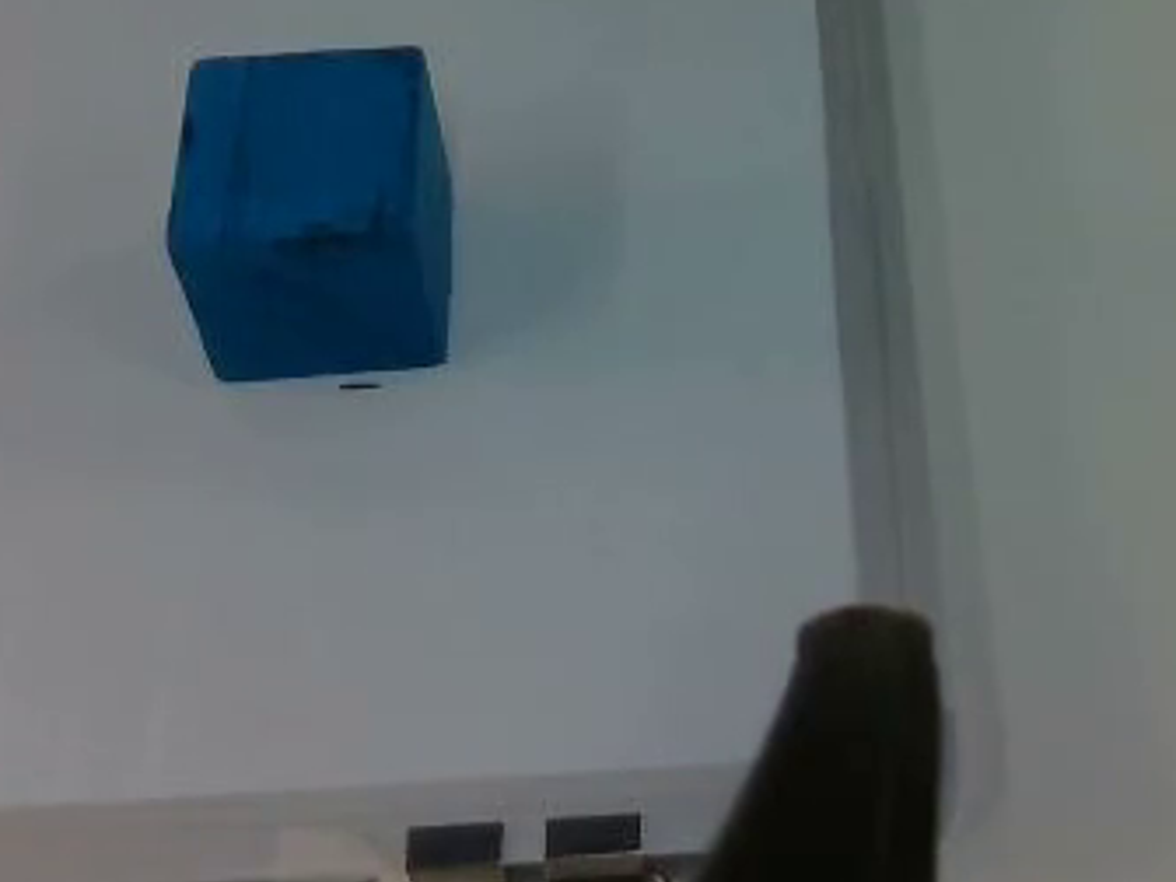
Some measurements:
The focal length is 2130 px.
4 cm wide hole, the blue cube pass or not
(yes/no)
no
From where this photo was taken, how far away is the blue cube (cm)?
41.8 cm or so.
